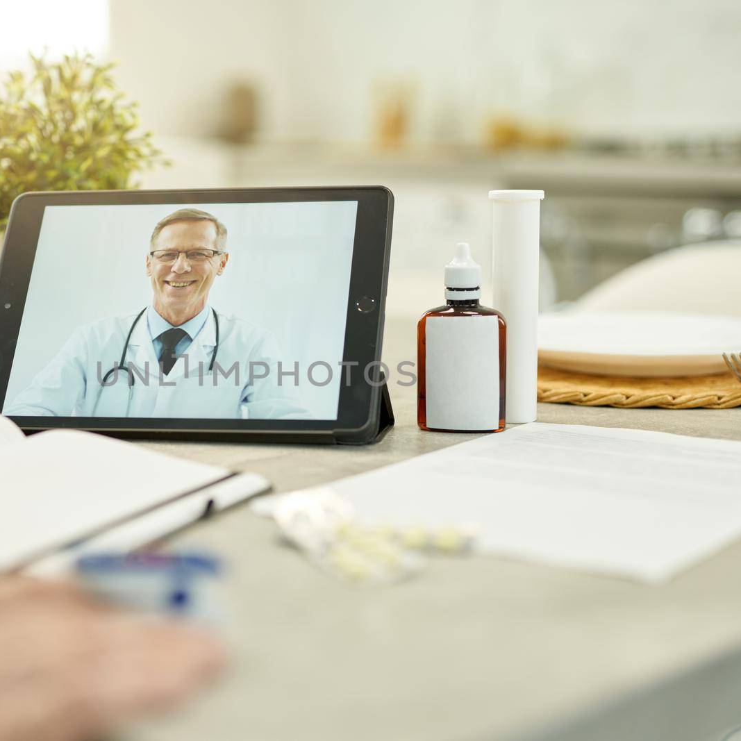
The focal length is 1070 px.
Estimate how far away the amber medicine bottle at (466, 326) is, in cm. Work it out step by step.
Opposite edges: (462, 243), (460, 432)
Real span ≈ 15.3 cm
Apparent span = √((462 − 460)² + (432 − 243)²) = 189 px
Depth = focal length × real span / apparent span = 1070 × 15.3 / 189 = 86.6 cm
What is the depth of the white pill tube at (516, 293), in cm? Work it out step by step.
Opposite edges: (516, 190), (516, 424)
Real span ≈ 19.7 cm
Apparent span = 424 − 190 = 234 px
Depth = focal length × real span / apparent span = 1070 × 19.7 / 234 = 90.1 cm
